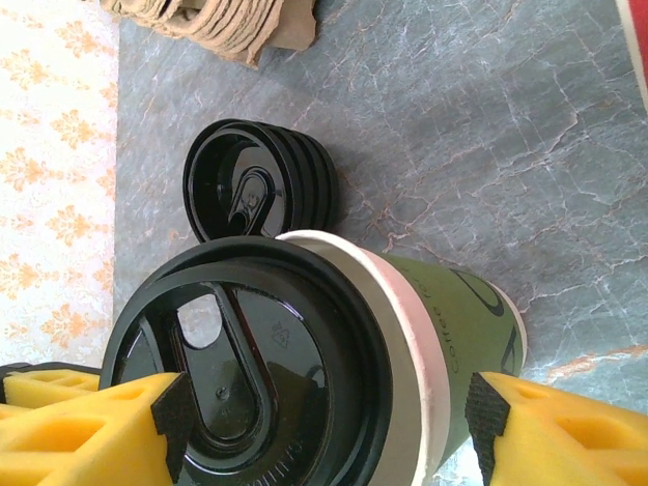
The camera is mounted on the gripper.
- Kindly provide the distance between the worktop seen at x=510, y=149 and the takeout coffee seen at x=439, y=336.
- 123 mm
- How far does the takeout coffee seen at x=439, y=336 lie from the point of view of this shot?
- 103 mm
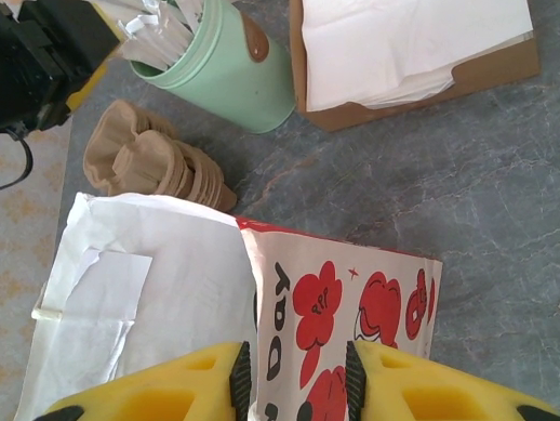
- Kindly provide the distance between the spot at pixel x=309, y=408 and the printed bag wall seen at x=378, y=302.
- 78 mm
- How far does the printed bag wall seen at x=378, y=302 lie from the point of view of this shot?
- 245 mm
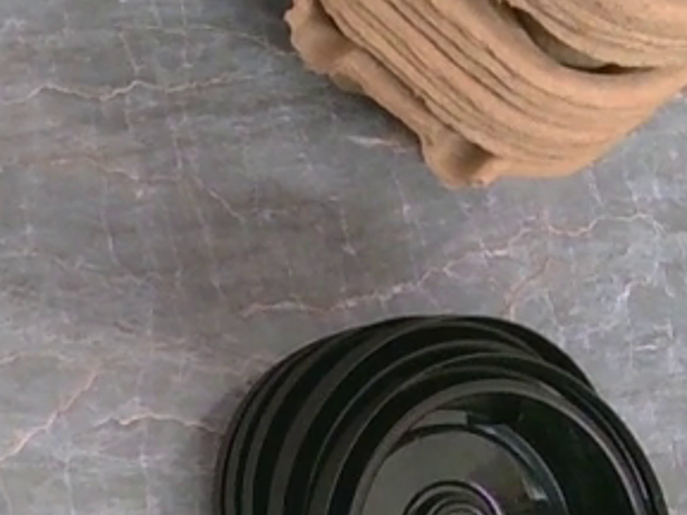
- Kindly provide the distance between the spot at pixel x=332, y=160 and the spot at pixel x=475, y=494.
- 121 mm
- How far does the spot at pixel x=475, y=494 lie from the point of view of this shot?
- 219 mm
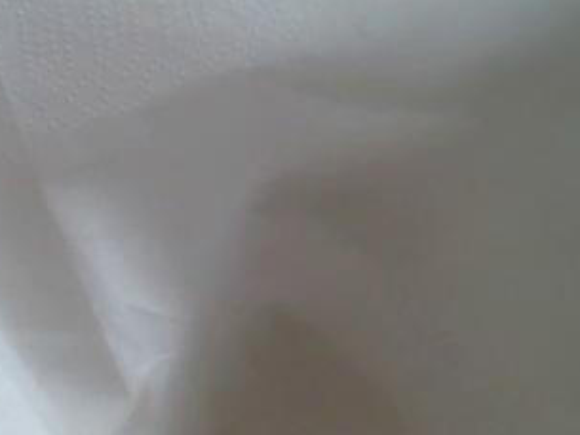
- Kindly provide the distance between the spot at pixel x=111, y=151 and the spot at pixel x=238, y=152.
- 22 mm
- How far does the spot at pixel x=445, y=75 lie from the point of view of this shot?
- 136 mm
